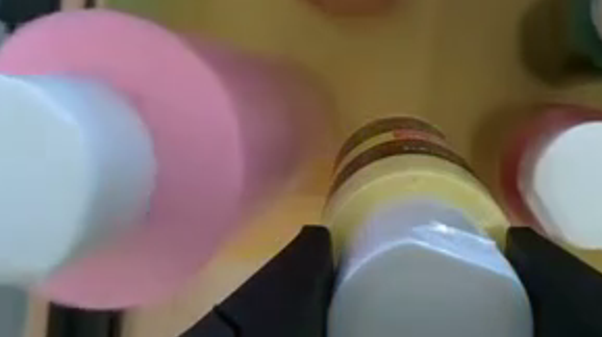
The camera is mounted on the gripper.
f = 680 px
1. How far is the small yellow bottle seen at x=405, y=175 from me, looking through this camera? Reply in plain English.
108 millimeters.
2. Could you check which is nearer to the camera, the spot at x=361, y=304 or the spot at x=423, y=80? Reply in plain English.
The spot at x=361, y=304 is in front.
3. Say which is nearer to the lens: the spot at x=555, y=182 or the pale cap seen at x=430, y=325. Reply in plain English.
It looks like the pale cap seen at x=430, y=325 is nearer.
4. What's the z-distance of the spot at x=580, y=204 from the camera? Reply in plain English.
The spot at x=580, y=204 sits about 135 millimeters away.
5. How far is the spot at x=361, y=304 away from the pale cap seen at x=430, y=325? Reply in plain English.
Straight line: 9 millimeters.
